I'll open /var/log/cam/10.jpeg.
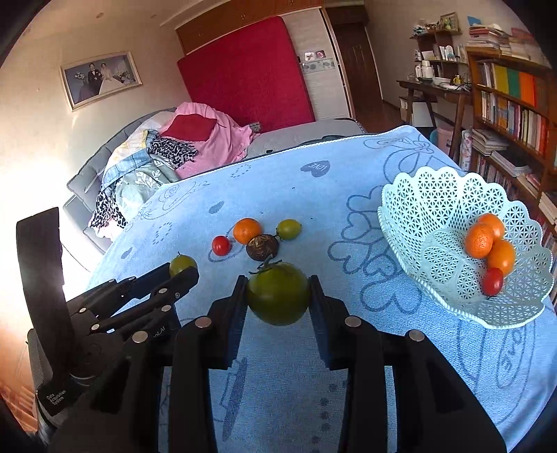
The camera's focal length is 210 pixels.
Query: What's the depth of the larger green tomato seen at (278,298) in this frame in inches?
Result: 4.0 inches.
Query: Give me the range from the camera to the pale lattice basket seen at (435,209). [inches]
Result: 8.3 inches.
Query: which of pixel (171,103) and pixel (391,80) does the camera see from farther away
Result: Pixel (391,80).
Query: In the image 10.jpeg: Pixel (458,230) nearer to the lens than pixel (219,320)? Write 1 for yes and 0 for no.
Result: 0
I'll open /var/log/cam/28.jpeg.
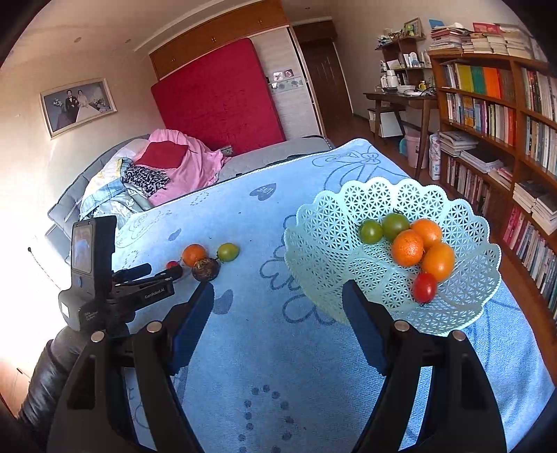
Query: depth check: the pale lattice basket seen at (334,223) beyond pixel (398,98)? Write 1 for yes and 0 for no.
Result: 0
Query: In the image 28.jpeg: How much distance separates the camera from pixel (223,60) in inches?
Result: 89.9 inches.
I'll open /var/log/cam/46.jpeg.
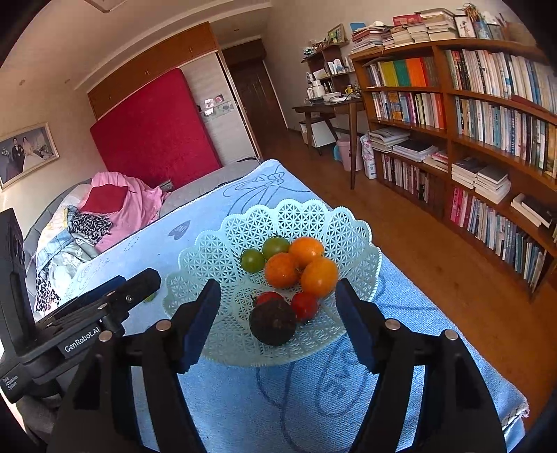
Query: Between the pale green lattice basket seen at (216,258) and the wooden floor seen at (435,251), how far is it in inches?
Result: 46.3 inches.
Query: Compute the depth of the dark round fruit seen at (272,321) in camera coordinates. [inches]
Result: 6.1 inches.
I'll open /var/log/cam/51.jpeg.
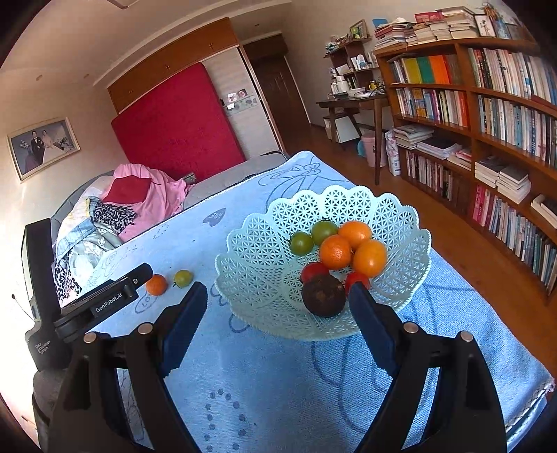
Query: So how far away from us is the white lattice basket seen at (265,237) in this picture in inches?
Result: 11.0 inches.
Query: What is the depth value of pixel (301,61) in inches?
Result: 131.1 inches.
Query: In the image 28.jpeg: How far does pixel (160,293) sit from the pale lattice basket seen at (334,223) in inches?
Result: 8.6 inches.
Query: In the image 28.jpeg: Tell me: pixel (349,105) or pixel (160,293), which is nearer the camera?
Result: Pixel (160,293).
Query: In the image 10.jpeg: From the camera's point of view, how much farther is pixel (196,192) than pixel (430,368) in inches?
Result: 17.7 inches.
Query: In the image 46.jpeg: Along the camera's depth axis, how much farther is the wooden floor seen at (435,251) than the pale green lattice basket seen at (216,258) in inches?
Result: 26.5 inches.
